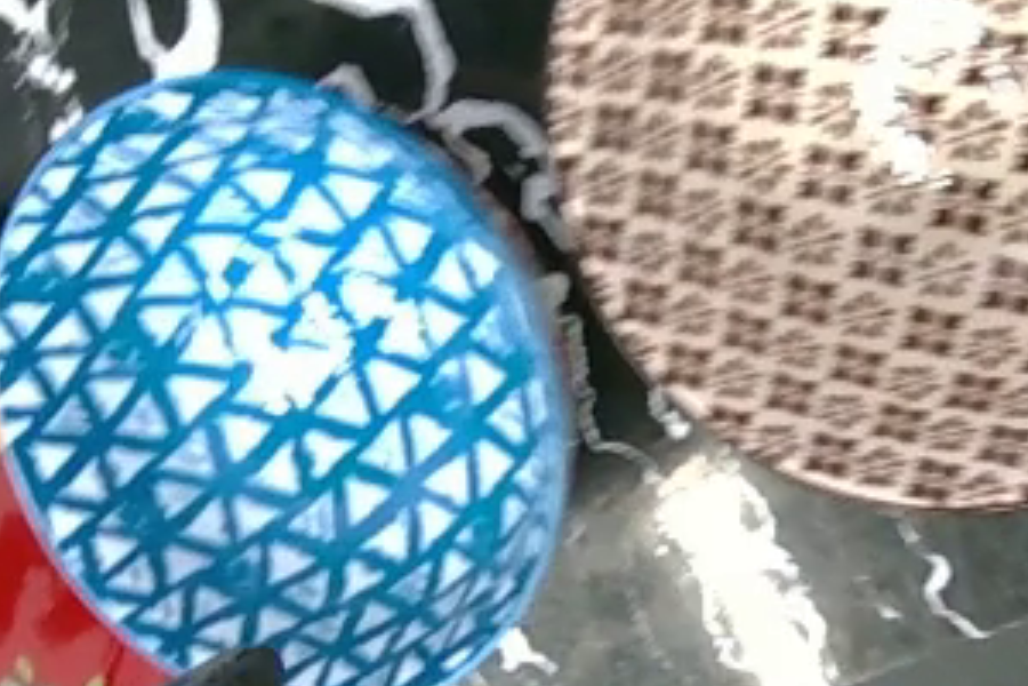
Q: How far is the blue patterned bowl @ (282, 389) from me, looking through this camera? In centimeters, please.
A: about 25.6cm
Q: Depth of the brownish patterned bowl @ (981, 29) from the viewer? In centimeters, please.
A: about 18.4cm
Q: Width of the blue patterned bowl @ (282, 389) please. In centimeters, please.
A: about 12.0cm
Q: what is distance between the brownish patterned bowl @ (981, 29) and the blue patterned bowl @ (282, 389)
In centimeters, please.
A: about 14.4cm
